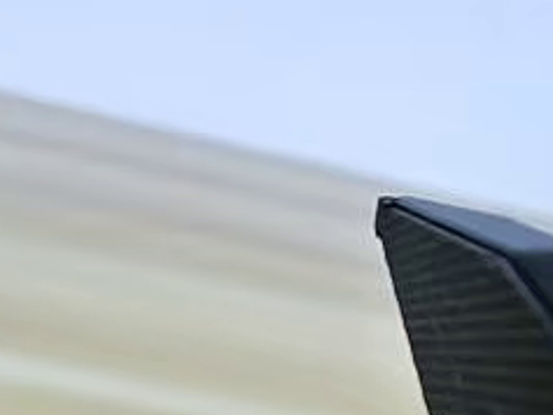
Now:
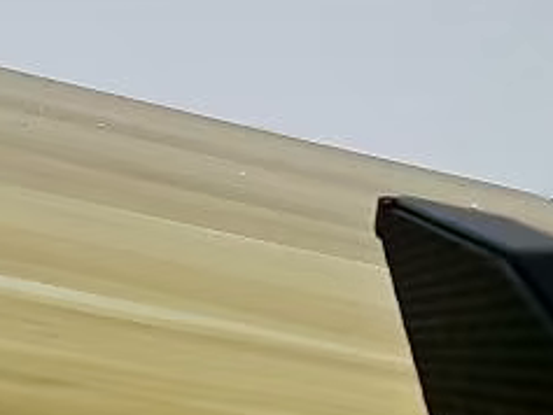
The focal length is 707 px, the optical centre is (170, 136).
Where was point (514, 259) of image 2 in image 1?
on the gripper
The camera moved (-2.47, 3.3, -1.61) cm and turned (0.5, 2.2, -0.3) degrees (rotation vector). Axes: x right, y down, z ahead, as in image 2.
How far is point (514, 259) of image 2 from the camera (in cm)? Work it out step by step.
Same point in image 1: it moves with the camera, so can't triangulate
Depth ≈ 7.0 cm
